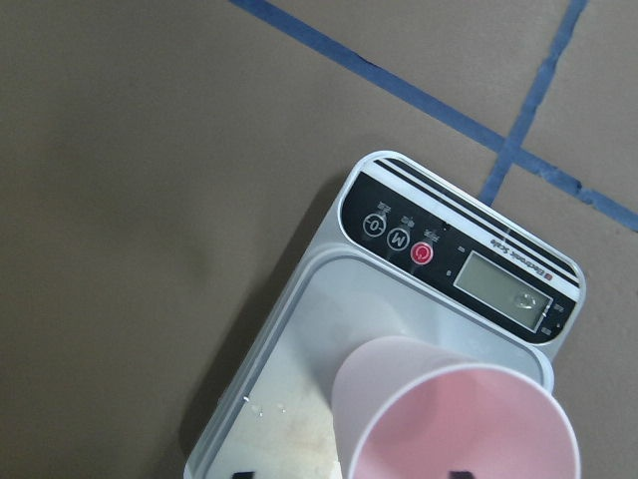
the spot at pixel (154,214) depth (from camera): 0.24 metres
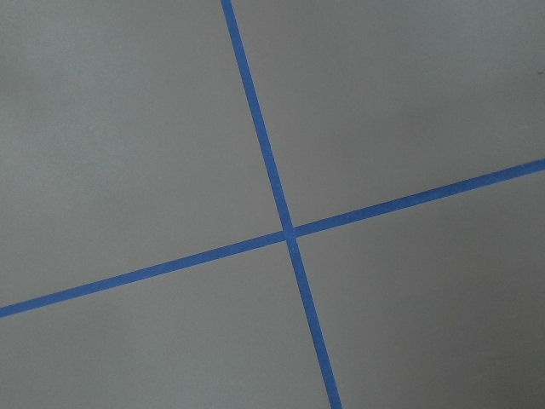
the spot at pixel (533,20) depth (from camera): 0.36 metres
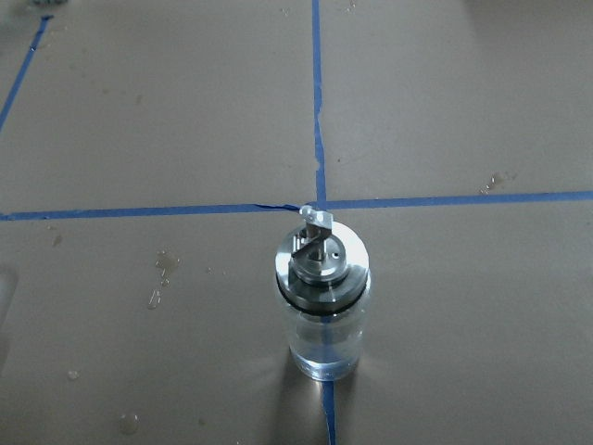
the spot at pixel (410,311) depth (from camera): 0.39 metres
